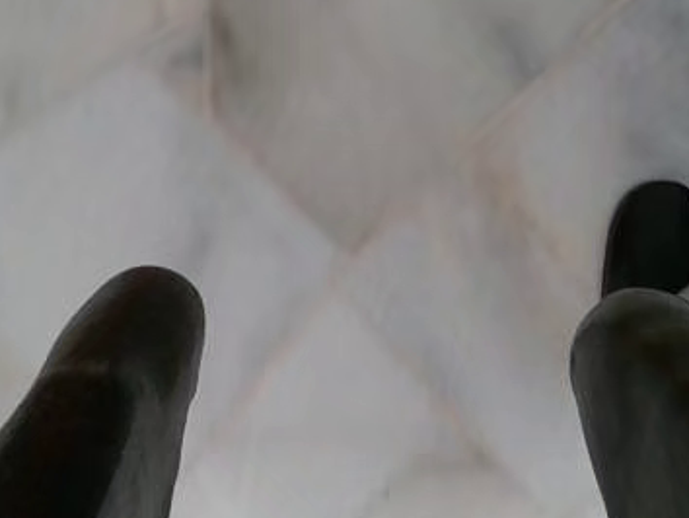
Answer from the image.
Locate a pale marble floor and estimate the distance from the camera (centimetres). <347, 65>, 63.1 centimeters
